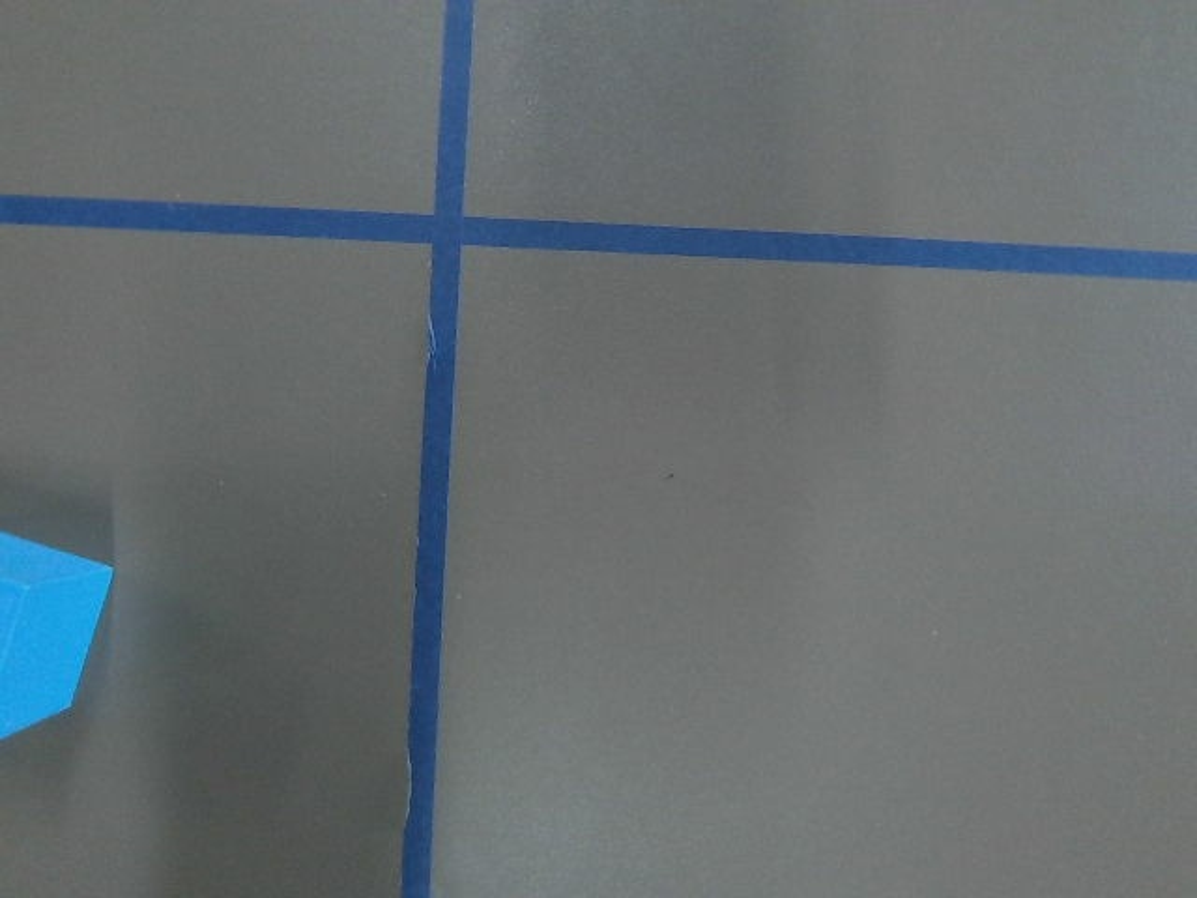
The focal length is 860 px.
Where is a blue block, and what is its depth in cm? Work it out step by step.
Position in the image: (51, 590)
Edge pixels: (56, 550), (56, 713)
Size in the image = 713 - 550 = 163 px
Actual size ≈ 5.4 cm
Distance from the camera = focal length · actual size / size in the image = 860 · 5.4 / 163 = 28.5 cm
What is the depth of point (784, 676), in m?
0.310
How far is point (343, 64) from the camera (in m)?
0.307
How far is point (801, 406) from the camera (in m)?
0.312
